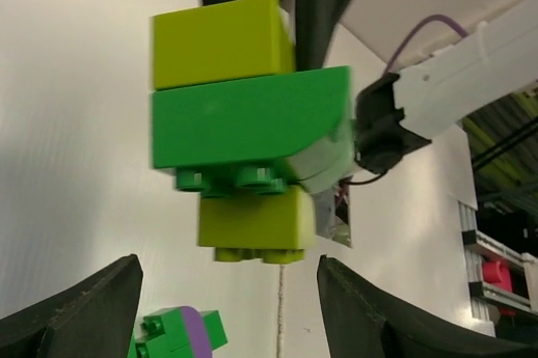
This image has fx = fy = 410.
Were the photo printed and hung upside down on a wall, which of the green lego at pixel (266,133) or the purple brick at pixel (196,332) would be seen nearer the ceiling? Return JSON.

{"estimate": "the purple brick"}

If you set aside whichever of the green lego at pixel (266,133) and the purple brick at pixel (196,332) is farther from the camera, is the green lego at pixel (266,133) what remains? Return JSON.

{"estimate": "yes"}

